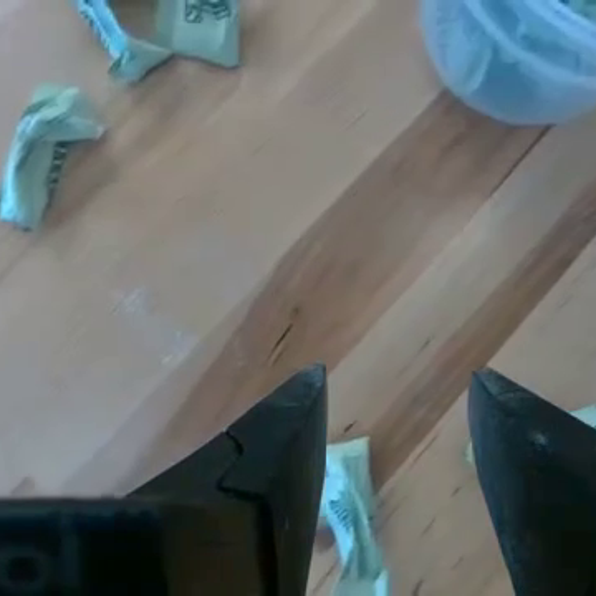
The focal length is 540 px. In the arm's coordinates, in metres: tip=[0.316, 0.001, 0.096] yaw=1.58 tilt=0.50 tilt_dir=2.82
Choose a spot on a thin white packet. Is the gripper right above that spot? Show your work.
Thin white packet: pixel (346, 504)
Where the gripper would land: (339, 385)
Gap right in the picture ≈ 0.002 m
Gap up in the picture ≈ -0.042 m
Picture right, in the arm's axes = (cos(yaw), sin(yaw)) = (cos(1.58), sin(1.58)) = (-0.009, 1.000)
Picture up, in the arm's axes = (-sin(yaw), cos(yaw)) = (-1.000, -0.009)
Move = gap right × picture right + gap up × picture up = 0.002 × (-0.009, 1.000) + (-0.042) × (-1.000, -0.009) = (0.042, 0.002) m
Goal = tip + move = (0.316, 0.001) + (0.042, 0.002) = (0.358, 0.003) m
Distance to move = √(0.042² + 0.002²) = 0.042 m
Lined up (within 0.02 m)? 0.042 ≥ 0.02, so no
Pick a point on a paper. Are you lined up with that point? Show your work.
Paper: pixel (60, 121)
Where the gripper would land: (339, 385)
Gap right in the picture ≈ -0.100 m
Gap up in the picture ≈ 0.092 m
Picture right, in the arm's axes = (cos(yaw), sin(yaw)) = (cos(1.58), sin(1.58)) = (-0.009, 1.000)
Picture up, in the arm's axes = (-sin(yaw), cos(yaw)) = (-1.000, -0.009)
Move = gap right × picture right + gap up × picture up = -0.100 × (-0.009, 1.000) + 0.092 × (-1.000, -0.009) = (-0.091, -0.101) m
Goal = tip + move = (0.316, 0.001) + (-0.091, -0.101) = (0.225, -0.100) m
Distance to move = √((-0.091)² + (-0.101)²) = 0.136 m
Lined up (within 0.02 m)? 0.136 ≥ 0.02, so no
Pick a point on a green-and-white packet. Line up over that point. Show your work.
Green-and-white packet: pixel (204, 32)
Where the gripper would land: (339, 385)
Gap right in the picture ≈ -0.053 m
Gap up in the picture ≈ 0.131 m
Picture right, in the arm's axes = (cos(yaw), sin(yaw)) = (cos(1.58), sin(1.58)) = (-0.009, 1.000)
Picture up, in the arm's axes = (-sin(yaw), cos(yaw)) = (-1.000, -0.009)
Move = gap right × picture right + gap up × picture up = -0.053 × (-0.009, 1.000) + 0.131 × (-1.000, -0.009) = (-0.131, -0.054) m
Goal = tip + move = (0.316, 0.001) + (-0.131, -0.054) = (0.185, -0.053) m
Distance to move = √((-0.131)² + (-0.054)²) = 0.142 m
Lined up before moving (within 0.02 m)? 0.142 ≥ 0.02, so no
